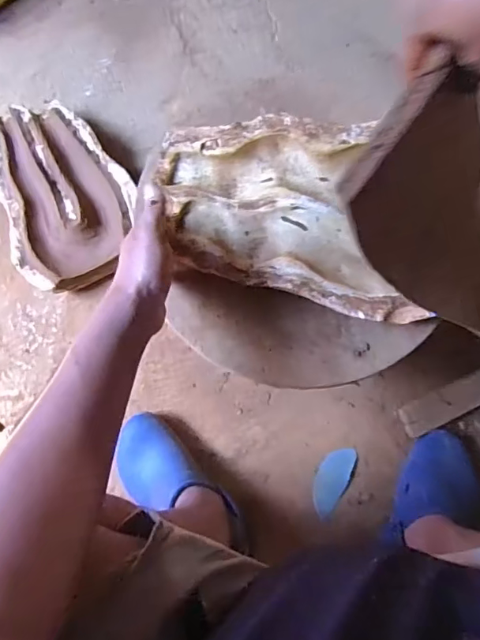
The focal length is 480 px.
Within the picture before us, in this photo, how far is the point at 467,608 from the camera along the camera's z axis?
0.318 meters

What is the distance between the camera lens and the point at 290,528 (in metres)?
0.783

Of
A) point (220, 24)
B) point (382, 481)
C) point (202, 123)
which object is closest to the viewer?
point (202, 123)

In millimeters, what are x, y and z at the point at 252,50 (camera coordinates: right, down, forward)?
(24, -539, 938)

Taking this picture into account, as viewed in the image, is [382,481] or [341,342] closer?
[341,342]

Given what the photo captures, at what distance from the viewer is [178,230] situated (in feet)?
1.772

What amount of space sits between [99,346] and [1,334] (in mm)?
529

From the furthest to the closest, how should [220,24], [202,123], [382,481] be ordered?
[220,24] → [382,481] → [202,123]

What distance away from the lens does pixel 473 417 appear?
834 millimetres

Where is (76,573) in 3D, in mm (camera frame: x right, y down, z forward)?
(-112, 172, 328)

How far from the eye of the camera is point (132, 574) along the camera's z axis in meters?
0.398

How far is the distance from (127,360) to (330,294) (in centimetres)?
23.2

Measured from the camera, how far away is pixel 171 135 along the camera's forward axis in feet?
1.809

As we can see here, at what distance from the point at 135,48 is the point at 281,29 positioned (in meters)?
0.298

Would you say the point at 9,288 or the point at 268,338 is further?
the point at 9,288

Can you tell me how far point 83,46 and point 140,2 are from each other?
0.508 feet

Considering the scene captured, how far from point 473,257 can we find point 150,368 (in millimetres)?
519

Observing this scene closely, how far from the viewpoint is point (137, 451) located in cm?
73.0

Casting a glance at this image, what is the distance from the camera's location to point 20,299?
2.708 ft

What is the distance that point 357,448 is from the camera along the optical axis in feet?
2.677

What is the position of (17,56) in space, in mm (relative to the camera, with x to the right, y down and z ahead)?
(-444, -526, 908)

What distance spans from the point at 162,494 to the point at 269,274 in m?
0.391

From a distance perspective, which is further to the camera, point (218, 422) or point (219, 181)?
point (218, 422)
